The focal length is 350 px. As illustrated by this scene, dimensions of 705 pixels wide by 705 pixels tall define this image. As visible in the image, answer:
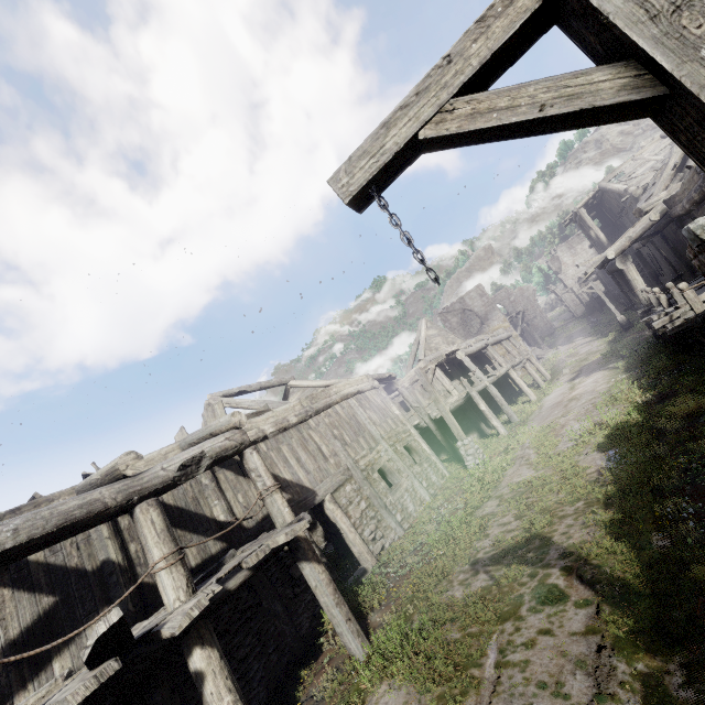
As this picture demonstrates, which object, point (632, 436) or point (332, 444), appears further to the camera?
point (332, 444)

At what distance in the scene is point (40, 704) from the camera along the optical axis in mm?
4891

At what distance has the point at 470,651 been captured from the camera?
15.9 feet

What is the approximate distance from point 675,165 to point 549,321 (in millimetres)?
45297

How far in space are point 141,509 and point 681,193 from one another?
17113 mm

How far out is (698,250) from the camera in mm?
6414

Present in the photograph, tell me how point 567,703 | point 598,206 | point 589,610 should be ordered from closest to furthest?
point 567,703 → point 589,610 → point 598,206

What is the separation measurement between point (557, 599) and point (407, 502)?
28.1 feet

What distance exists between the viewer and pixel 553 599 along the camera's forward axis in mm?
4895

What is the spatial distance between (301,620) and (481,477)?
22.0ft

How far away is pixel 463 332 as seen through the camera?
4122 centimetres

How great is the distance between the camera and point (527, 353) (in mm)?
27188

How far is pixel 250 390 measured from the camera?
1795 centimetres

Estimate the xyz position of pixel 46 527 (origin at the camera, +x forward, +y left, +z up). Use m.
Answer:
(4.91, 4.26, -2.43)

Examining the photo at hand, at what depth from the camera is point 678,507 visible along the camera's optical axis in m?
5.50

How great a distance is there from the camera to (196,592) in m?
5.59

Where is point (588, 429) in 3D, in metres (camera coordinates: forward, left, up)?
(9.98, -6.69, -2.17)

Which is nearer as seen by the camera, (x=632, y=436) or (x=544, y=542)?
(x=544, y=542)

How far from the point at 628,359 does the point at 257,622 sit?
59.5ft

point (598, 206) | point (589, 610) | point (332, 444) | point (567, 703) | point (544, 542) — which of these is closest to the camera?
point (567, 703)

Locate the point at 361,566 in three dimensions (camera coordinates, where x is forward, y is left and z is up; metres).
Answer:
(10.47, -0.28, -6.36)

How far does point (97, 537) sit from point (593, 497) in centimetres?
965

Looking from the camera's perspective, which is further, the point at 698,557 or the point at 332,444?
the point at 332,444
